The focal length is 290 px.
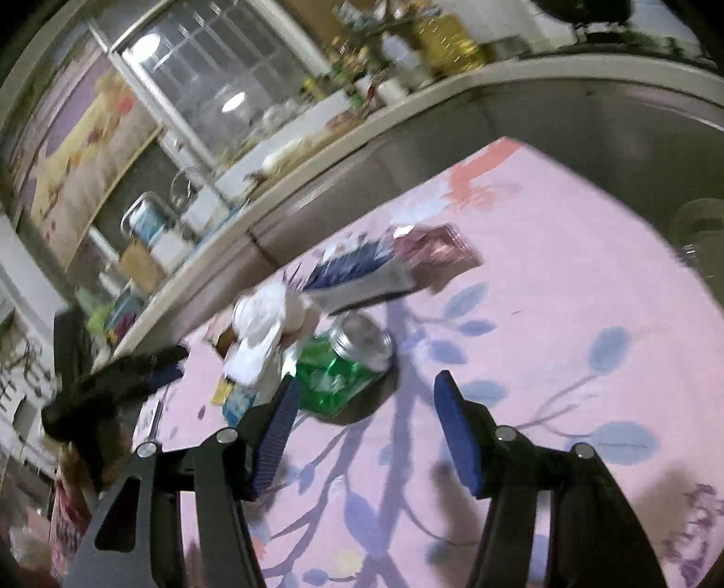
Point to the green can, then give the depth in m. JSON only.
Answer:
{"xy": [345, 368], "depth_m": 0.214}

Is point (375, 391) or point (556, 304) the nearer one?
point (556, 304)

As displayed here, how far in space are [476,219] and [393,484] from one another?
0.949 ft

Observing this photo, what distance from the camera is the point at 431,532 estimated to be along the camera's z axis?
134mm

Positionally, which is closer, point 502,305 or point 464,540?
point 464,540

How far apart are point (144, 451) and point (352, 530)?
0.572 feet

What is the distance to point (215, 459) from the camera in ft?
0.203

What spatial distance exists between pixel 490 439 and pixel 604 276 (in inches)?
7.66

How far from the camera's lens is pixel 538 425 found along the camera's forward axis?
142 mm

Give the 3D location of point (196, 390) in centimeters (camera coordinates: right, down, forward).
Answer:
(-31.7, 17.9, 45.6)

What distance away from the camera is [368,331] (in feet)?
0.732

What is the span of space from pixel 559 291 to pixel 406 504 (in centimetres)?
19.9

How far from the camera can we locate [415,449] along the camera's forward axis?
0.597 ft

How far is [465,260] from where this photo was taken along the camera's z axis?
27.9 cm

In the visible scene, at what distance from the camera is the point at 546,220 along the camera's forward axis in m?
0.243

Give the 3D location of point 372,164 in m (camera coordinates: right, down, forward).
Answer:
(0.027, -0.334, 0.686)

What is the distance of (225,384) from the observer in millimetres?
385

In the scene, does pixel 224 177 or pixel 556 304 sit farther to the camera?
pixel 224 177
